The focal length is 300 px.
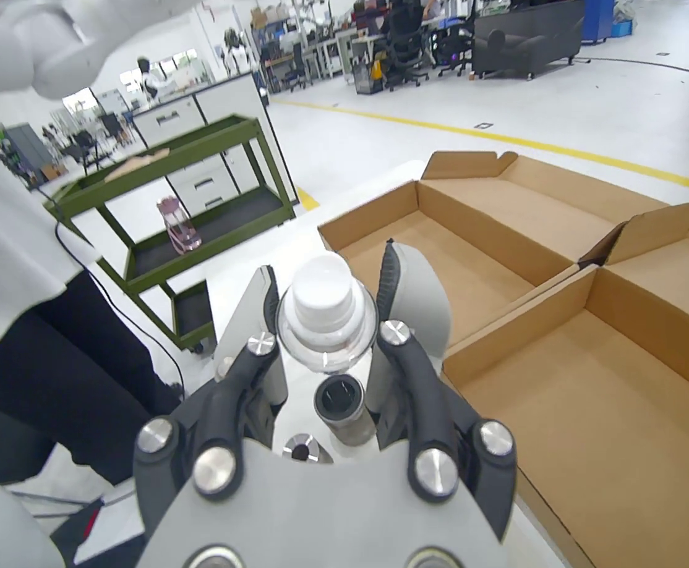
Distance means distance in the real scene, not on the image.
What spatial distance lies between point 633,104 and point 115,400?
10.743ft

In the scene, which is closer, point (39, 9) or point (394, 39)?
point (39, 9)

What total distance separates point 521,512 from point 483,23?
4239mm

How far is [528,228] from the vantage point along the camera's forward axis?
1.283ft

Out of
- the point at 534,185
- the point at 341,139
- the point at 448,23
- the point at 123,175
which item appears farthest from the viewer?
the point at 448,23

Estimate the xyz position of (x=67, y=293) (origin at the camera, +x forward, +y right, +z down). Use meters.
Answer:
(0.575, -0.574, 0.022)

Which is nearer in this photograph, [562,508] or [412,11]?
[562,508]

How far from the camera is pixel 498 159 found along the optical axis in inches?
23.32

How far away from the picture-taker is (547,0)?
2698 mm

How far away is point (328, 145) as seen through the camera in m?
3.017

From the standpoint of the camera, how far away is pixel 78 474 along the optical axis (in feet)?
3.154

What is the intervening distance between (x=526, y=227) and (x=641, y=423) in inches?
9.54

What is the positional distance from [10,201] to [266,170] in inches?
69.69

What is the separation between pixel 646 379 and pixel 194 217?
1.470 meters

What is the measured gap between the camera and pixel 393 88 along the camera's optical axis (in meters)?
4.083

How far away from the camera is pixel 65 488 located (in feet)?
3.023

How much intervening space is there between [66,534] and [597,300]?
3.307 ft

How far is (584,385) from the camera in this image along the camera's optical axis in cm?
29.8

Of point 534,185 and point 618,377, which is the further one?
point 534,185

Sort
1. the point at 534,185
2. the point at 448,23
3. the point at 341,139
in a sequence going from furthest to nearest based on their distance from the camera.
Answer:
the point at 448,23
the point at 341,139
the point at 534,185

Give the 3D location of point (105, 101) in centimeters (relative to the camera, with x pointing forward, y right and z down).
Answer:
(457.8, -408.7, -310.6)

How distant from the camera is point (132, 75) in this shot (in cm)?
462.4

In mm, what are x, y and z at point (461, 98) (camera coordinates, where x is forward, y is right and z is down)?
(3010, 1218, -1954)
